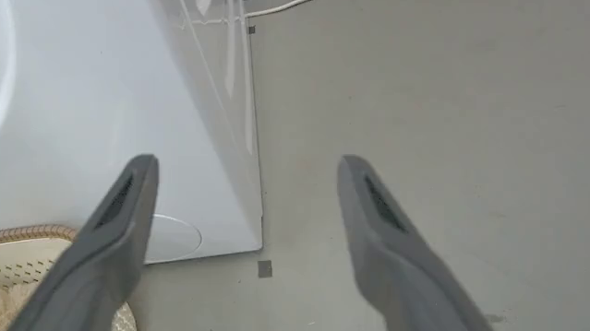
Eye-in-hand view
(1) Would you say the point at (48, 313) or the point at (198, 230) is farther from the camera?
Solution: the point at (198, 230)
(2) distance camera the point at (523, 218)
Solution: 530 mm
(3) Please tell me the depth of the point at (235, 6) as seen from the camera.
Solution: 674 mm
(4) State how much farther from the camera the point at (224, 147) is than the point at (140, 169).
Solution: 289 mm
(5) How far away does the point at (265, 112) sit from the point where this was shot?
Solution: 675 mm
